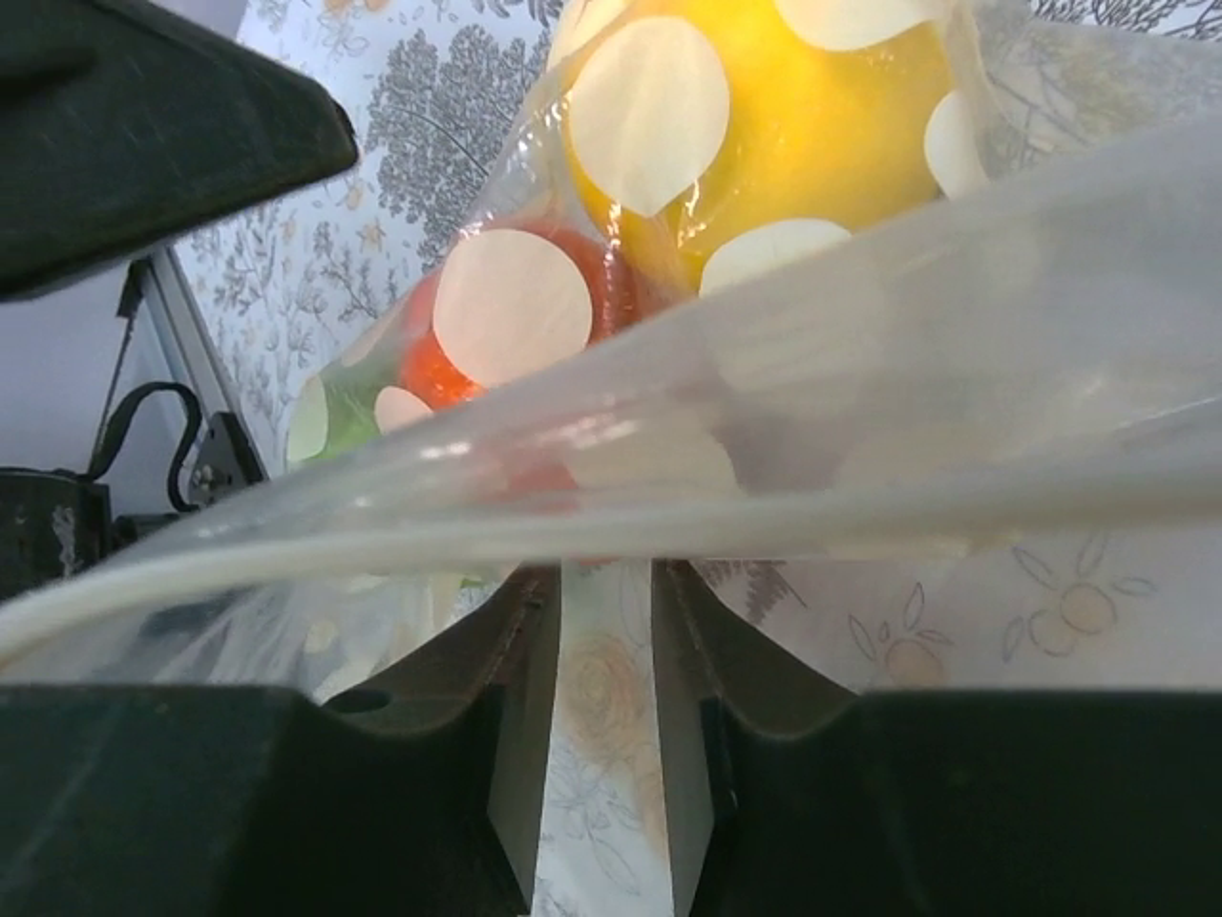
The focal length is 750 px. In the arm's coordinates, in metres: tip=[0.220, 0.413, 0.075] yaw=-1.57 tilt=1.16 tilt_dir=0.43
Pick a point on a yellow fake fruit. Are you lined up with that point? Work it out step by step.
Yellow fake fruit: at (745, 132)
Going straight down, the gripper lands at: (760, 561)
Error right in the picture ≈ 0.044 m
Error up in the picture ≈ 0.067 m
Picture right, in the arm's axes = (cos(yaw), sin(yaw)) = (cos(-1.57), sin(-1.57)) = (0.001, -1.000)
Picture up, in the arm's axes = (-sin(yaw), cos(yaw)) = (1.000, 0.001)
Move = error right * picture right + error up * picture up = 0.044 * (0.001, -1.000) + 0.067 * (1.000, 0.001) = (0.067, -0.044) m
Goal = tip + move = (0.220, 0.413) + (0.067, -0.044) = (0.287, 0.369) m
Length of the move = sqrt(0.067^2 + (-0.044)^2) = 0.080 m
Lined up (within 0.02 m)? 0.080 >= 0.02, so no
